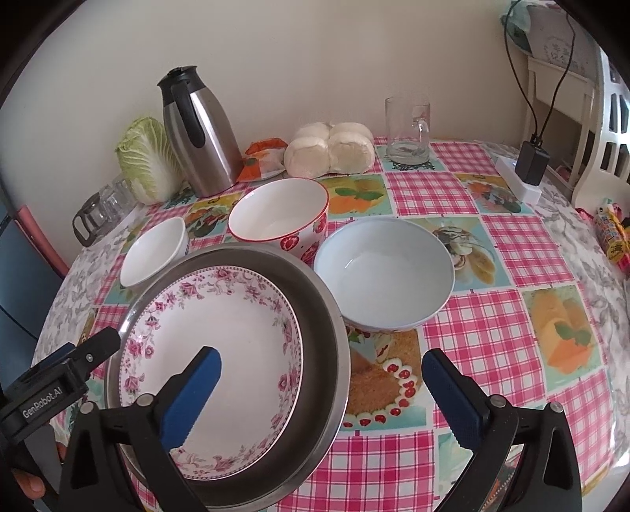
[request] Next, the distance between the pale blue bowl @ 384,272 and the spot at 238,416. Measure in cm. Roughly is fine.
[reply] Around 17 centimeters.
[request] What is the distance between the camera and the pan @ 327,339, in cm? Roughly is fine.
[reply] Around 15 centimeters.
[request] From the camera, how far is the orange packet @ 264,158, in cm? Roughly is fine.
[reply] Depth: 39 centimeters.
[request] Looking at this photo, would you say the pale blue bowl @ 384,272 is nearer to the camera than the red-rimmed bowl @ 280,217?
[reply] Yep
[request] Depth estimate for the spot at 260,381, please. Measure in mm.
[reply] It's 164 millimeters away.
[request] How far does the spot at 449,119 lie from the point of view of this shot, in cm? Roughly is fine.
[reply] Somewhere near 43 centimeters.
